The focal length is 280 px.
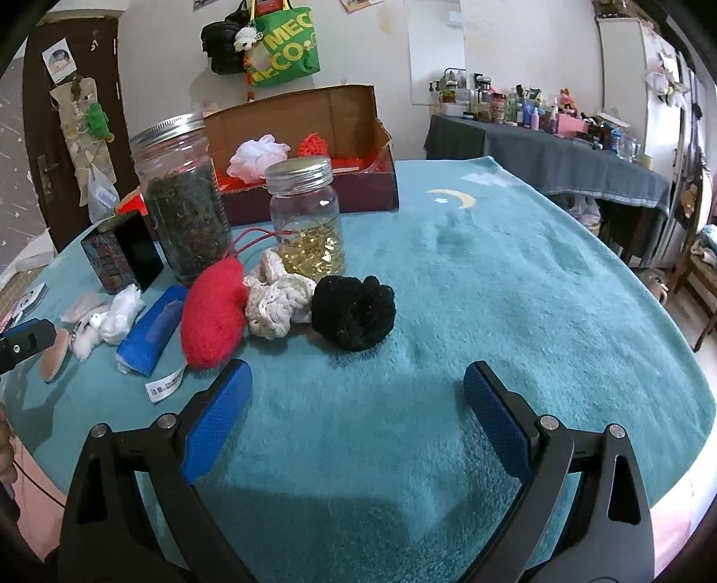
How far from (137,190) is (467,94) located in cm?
138.6

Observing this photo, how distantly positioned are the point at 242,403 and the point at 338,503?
0.191ft

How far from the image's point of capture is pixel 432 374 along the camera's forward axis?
0.390 feet

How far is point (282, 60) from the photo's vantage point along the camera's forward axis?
0.871 metres

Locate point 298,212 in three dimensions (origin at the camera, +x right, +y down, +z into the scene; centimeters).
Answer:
(-3.3, -4.2, 15.3)

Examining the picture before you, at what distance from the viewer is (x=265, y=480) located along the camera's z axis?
0.275ft

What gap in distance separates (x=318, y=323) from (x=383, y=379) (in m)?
0.040

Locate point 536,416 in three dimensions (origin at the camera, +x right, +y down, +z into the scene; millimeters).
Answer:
(56, 40, 65)

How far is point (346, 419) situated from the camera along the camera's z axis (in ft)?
0.346

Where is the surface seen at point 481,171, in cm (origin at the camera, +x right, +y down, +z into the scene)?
(20.1, -18.3, 38.6)

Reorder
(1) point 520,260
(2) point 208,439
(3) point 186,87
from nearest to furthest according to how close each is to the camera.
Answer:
1. (2) point 208,439
2. (1) point 520,260
3. (3) point 186,87

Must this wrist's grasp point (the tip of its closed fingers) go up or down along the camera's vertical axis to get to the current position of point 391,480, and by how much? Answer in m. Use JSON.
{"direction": "down", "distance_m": 0.035}

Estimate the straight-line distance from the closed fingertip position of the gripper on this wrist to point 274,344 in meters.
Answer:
0.048

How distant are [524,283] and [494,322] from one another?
48 millimetres

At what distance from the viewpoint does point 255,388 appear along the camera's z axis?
0.394 ft

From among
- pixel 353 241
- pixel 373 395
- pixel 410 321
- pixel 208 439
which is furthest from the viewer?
pixel 353 241

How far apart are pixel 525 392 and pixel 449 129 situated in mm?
1130

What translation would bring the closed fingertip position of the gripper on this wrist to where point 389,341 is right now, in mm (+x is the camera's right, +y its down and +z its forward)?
(16, -9, 9)

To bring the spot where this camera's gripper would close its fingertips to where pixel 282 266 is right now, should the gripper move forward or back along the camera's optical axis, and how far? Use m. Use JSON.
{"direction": "forward", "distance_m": 0.040}

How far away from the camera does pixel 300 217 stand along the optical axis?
15.5 centimetres

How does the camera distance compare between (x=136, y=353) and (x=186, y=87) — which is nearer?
(x=136, y=353)

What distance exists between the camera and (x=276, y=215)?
15.9 cm

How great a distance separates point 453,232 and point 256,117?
41.4cm

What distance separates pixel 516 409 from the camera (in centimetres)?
7.1

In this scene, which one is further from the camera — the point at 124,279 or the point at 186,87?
the point at 186,87

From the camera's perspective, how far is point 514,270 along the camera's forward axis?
17.4cm
